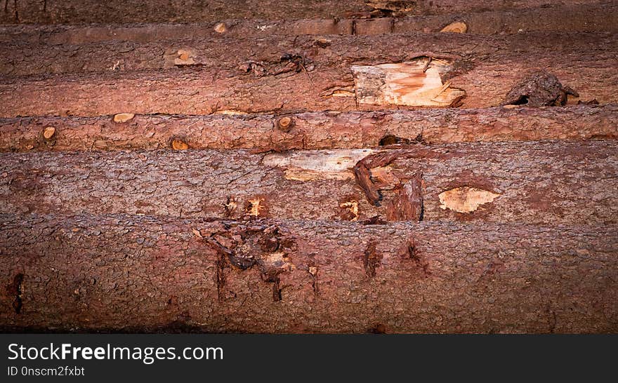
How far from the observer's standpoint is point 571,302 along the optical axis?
287 centimetres

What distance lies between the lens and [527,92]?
14.5 feet

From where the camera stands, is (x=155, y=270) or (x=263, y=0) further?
(x=263, y=0)

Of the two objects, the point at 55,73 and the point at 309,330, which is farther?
the point at 55,73

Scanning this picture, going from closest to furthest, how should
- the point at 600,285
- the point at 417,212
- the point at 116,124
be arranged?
1. the point at 600,285
2. the point at 417,212
3. the point at 116,124

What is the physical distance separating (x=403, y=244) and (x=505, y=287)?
0.50m

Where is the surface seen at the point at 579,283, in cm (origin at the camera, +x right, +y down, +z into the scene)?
(121, 41, 289)

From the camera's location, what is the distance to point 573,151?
372cm

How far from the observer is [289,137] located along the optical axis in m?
4.15

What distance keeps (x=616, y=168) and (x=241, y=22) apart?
10.9 feet

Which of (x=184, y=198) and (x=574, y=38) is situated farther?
(x=574, y=38)

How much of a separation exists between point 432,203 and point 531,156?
2.18 feet

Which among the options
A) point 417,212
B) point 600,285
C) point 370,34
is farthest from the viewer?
point 370,34

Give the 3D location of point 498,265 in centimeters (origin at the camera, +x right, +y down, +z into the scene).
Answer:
(87, 34, 295)

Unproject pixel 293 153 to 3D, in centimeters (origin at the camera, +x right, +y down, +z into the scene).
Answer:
(-9, -23, 393)

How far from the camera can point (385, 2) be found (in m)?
5.80

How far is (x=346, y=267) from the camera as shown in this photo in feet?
9.83

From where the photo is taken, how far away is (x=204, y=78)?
4.73 metres

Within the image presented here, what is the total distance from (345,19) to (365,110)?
1.47m

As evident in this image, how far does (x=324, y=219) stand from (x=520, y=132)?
1527 mm

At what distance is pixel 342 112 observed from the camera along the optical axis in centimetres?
429

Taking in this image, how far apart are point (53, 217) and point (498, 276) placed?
2.22 metres

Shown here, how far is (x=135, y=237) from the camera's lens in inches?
123
